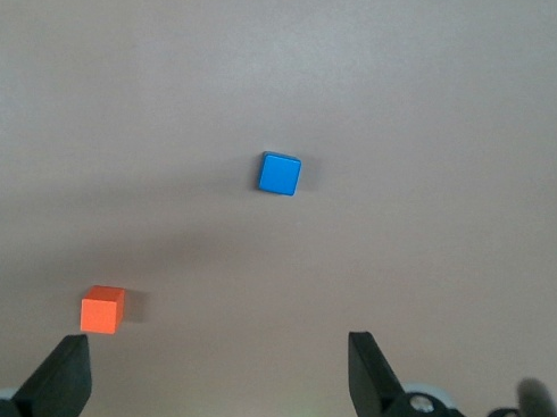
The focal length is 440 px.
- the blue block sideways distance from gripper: right: 6.0 cm
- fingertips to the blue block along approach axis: 44.1 cm
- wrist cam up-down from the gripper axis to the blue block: up: 1.8 cm
